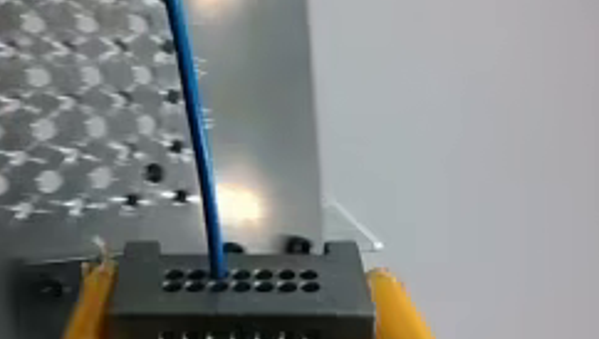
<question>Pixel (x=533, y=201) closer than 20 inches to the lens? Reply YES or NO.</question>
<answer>YES</answer>
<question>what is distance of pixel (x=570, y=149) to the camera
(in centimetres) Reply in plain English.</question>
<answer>In camera coordinates, pixel (x=570, y=149) has a depth of 37.5 centimetres.</answer>
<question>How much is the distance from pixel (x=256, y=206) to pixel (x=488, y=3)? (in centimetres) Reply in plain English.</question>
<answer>Measured in 3D, the distance from pixel (x=256, y=206) to pixel (x=488, y=3) is 14.7 centimetres.</answer>
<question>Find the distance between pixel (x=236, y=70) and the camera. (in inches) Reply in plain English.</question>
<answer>In camera coordinates, pixel (x=236, y=70) has a depth of 12.0 inches.</answer>
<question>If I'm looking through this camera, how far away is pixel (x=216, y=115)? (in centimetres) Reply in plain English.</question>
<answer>From where the picture was taken, pixel (x=216, y=115) is about 30.0 centimetres away.</answer>
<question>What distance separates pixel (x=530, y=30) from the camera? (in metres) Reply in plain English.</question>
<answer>From the lens, pixel (x=530, y=30) is about 0.364 metres away.</answer>
